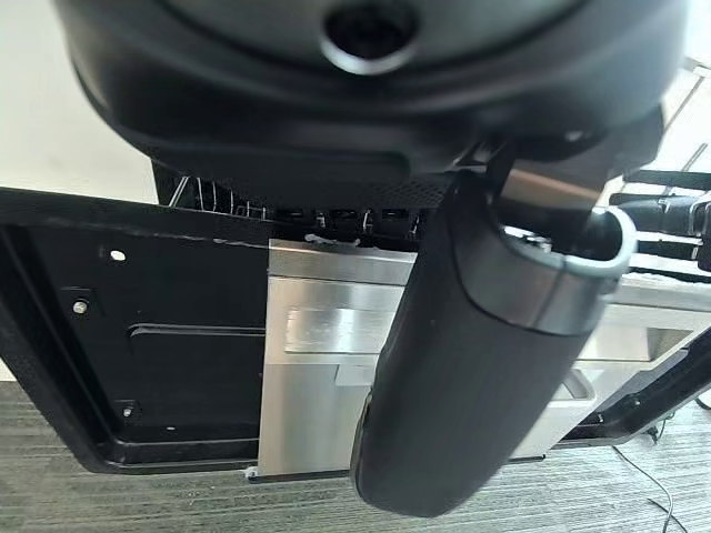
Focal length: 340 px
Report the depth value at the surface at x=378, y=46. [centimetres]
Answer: About 4.3 centimetres from the camera.
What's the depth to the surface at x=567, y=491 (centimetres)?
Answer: About 74.7 centimetres from the camera.
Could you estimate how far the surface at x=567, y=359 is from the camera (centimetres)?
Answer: 6.5 centimetres from the camera.
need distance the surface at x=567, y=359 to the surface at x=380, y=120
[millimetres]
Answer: It's about 56 millimetres.
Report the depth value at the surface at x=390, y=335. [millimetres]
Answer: About 82 millimetres.
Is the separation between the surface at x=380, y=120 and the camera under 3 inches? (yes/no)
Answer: Yes.
